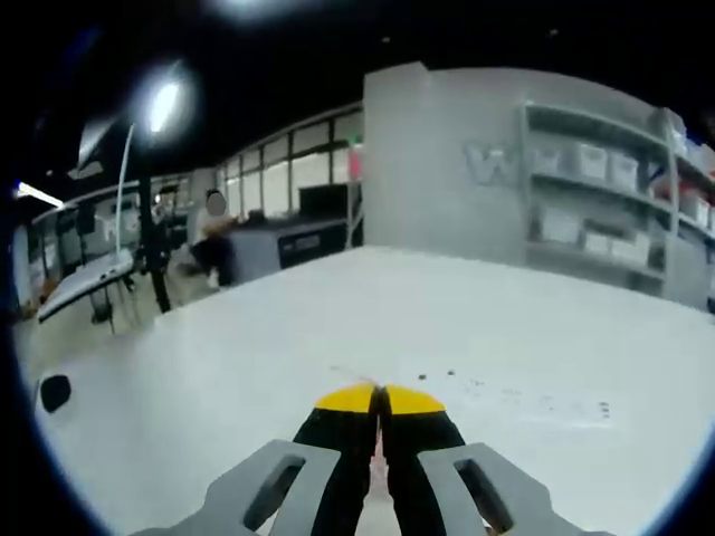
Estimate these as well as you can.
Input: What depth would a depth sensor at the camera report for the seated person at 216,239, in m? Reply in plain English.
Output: The seated person at 216,239 is at a depth of 2.07 metres.
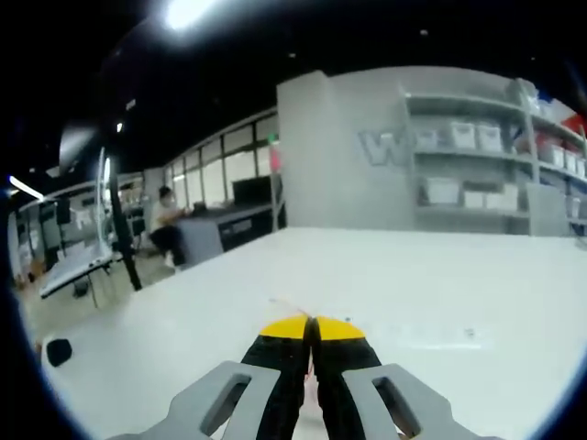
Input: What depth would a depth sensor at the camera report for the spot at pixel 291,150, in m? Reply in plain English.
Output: The spot at pixel 291,150 is at a depth of 2.52 metres.
